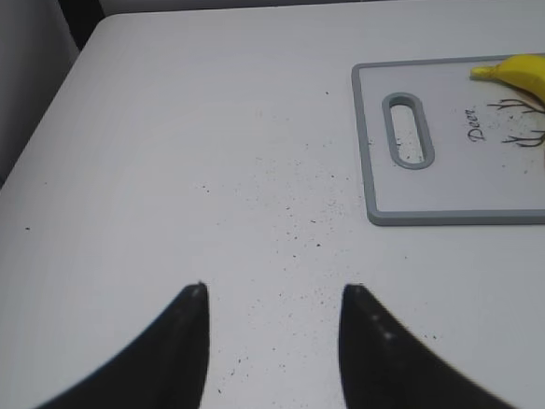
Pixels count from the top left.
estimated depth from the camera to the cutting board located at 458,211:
0.39 metres
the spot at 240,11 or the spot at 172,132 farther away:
the spot at 240,11
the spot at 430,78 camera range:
0.51 metres
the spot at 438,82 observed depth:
0.50 metres
